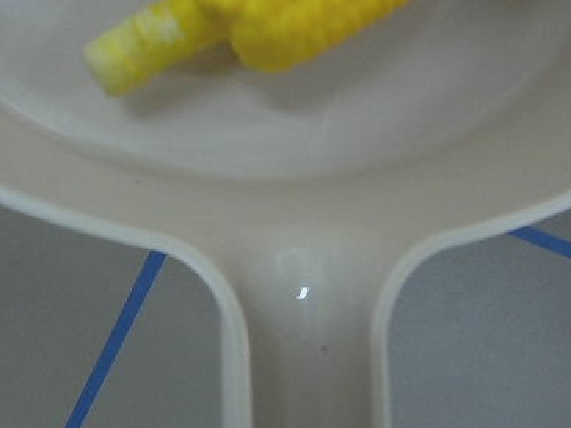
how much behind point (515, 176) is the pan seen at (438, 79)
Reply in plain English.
That's about 4.0 centimetres.
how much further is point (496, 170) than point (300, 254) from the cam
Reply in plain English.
Something like 2.3 centimetres.
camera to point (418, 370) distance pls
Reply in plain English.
I'd say 51.9 centimetres.
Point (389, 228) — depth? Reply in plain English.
Approximately 14.3 centimetres.
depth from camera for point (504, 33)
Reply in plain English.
Looks like 19.8 centimetres.
